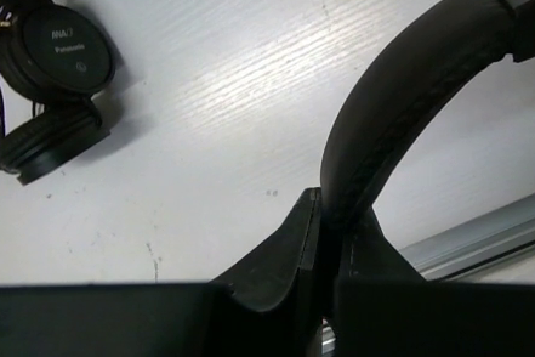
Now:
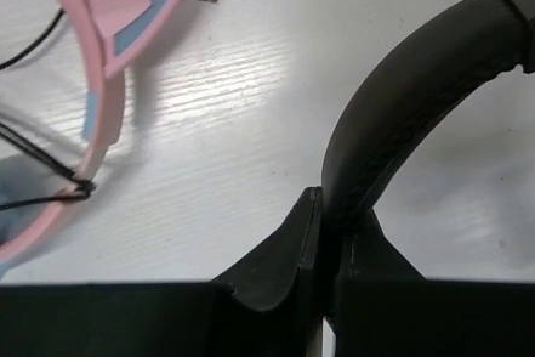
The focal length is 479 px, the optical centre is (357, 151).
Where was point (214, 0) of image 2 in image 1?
out of view
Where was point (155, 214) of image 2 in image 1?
out of view
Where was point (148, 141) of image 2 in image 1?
out of view
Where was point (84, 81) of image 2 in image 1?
out of view
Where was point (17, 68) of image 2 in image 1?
out of view
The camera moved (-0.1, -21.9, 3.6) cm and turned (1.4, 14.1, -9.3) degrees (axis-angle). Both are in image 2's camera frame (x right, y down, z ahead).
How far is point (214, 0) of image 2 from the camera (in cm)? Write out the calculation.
In image 1: out of view, so can't triangulate
Estimated depth: about 24.4 cm
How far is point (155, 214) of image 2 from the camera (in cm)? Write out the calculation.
In image 1: out of view, so can't triangulate
Estimated depth: about 26.4 cm
